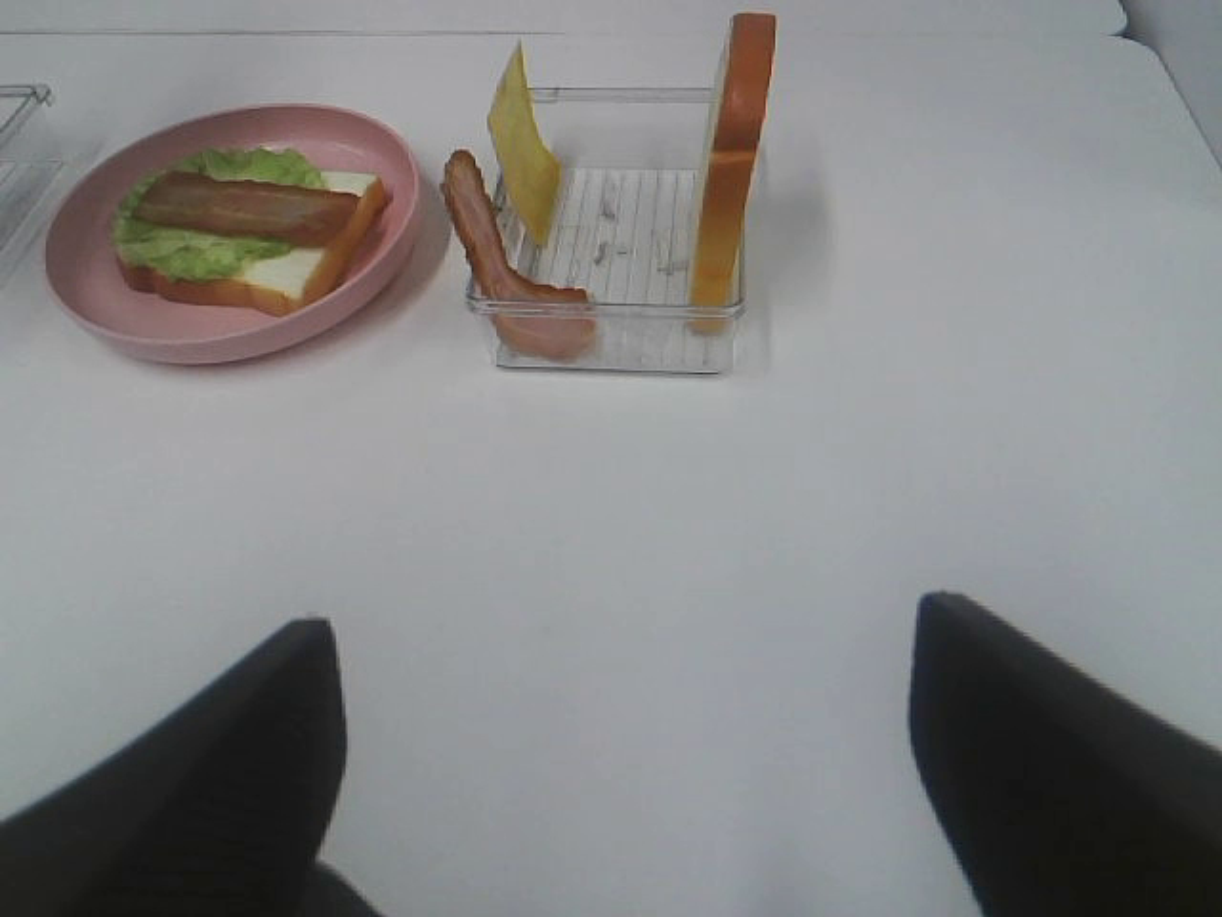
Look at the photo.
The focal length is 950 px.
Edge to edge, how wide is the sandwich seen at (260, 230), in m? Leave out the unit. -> 0.137
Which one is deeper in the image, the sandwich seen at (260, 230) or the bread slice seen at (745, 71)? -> sandwich
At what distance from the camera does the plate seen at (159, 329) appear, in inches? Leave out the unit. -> 19.9
